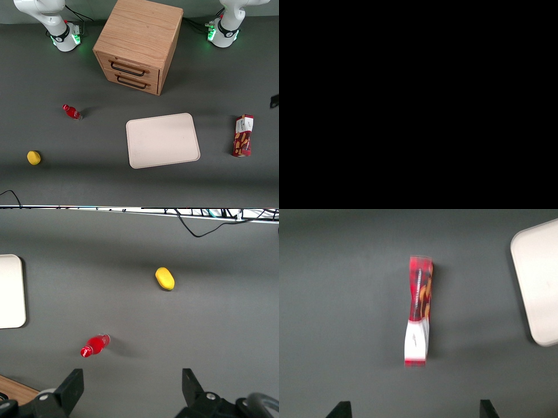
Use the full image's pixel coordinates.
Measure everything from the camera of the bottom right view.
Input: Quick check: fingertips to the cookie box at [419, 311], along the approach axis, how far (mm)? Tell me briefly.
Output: Still 277 millimeters.
